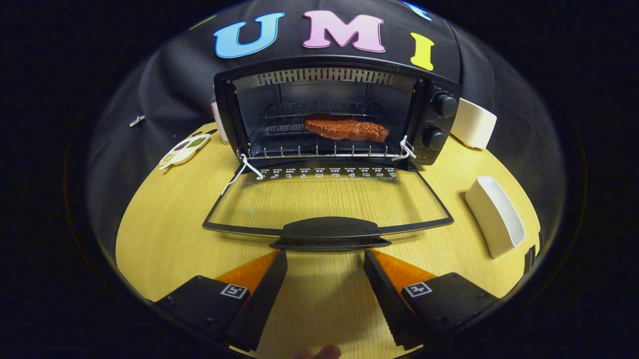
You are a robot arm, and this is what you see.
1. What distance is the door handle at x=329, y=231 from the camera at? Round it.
13 centimeters
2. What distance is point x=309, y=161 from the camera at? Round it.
23 centimeters
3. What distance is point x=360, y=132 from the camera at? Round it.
19 centimeters
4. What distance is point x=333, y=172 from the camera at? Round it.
25 centimeters
